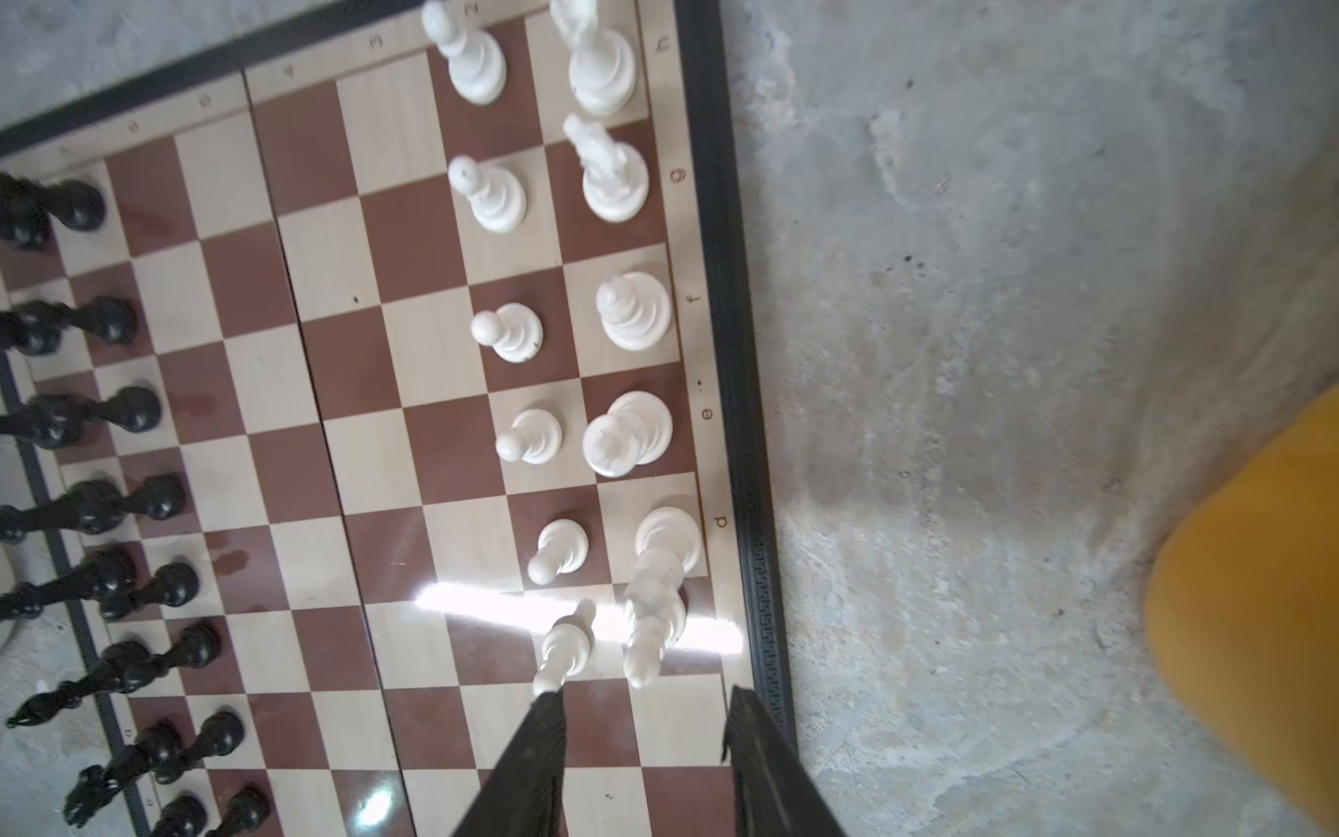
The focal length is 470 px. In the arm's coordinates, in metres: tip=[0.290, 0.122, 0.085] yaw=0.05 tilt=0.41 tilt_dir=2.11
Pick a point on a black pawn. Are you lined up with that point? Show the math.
Black pawn: pixel (248, 806)
Spot straight below the gripper: (655, 665)
Error right in the image ≈ -0.174 m
Error up in the image ≈ -0.094 m
Image right, in the arm's axes = (cos(yaw), sin(yaw)) = (cos(0.05), sin(0.05)) = (0.999, 0.050)
Image up, in the arm's axes = (-sin(yaw), cos(yaw)) = (-0.050, 0.999)
Move = error right · image right + error up · image up = -0.174 · (0.999, 0.050) + (-0.094) · (-0.050, 0.999) = (-0.169, -0.103) m
Goal = tip + move = (0.290, 0.122) + (-0.169, -0.103) = (0.121, 0.019) m
Distance to move = √((-0.169)² + (-0.103)²) = 0.198 m
Lined up (within 0.02 m)? 0.198 ≥ 0.02, so no
